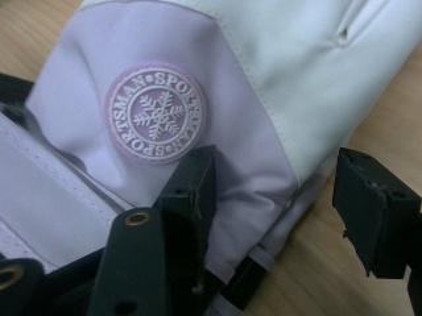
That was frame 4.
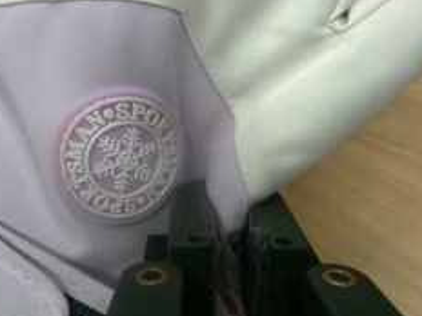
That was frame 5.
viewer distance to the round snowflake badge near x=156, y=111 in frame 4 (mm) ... 86
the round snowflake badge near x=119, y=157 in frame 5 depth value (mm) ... 87
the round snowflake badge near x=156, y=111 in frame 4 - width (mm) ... 29
